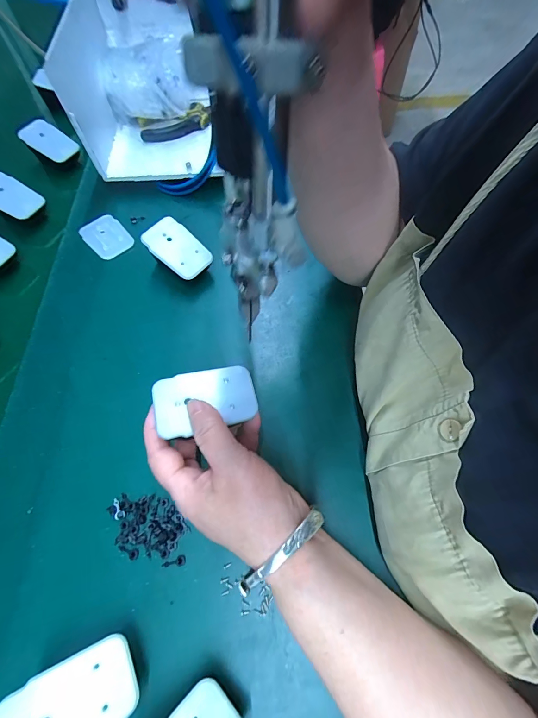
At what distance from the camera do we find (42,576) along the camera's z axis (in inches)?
9.78

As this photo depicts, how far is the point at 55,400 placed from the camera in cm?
31.1

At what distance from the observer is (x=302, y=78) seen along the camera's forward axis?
0.11 m

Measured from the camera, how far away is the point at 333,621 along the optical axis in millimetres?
168

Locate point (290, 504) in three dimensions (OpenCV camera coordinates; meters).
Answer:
(0.013, 0.086, 0.194)

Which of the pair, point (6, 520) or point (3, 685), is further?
point (6, 520)

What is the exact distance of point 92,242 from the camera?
40.0 centimetres

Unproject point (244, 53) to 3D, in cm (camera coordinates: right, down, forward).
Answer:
(-0.7, -9.0, 9.7)

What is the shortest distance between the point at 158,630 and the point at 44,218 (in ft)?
1.59

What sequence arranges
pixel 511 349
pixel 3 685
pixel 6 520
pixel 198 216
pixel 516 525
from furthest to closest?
pixel 198 216 → pixel 6 520 → pixel 3 685 → pixel 511 349 → pixel 516 525

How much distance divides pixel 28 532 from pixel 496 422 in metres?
0.34

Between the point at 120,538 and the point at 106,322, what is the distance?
0.21m

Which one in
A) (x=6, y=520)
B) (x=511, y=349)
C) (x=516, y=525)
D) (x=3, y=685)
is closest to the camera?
(x=516, y=525)

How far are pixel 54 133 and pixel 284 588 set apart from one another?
0.62m

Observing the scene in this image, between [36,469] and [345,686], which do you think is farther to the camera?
[36,469]

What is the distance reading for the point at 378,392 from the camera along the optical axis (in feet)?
0.81

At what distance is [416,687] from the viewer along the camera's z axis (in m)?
0.16

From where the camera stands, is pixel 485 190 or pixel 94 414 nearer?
pixel 485 190

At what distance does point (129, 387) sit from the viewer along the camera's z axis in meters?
0.32

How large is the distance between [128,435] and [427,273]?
277 millimetres

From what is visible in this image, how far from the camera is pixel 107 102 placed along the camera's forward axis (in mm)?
454

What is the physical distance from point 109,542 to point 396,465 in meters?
0.23

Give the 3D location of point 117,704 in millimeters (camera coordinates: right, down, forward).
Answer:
(-90, 206, 196)
